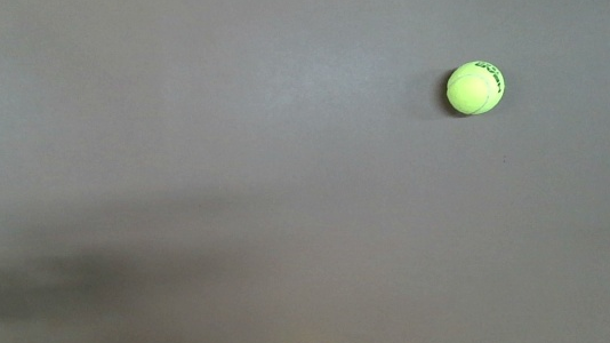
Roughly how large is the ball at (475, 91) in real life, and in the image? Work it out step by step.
True size ~ 6.4 cm
Edge pixels: (475, 61), (475, 113)
Size in the image = 113 - 61 = 52 px
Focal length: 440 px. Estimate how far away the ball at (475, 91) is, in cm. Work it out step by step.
Distance = focal length * true size / size in the image = 440 * 6.4 / 52 = 54.2 cm
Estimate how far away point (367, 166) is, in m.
0.617
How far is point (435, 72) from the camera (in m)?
0.594
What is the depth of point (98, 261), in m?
0.650
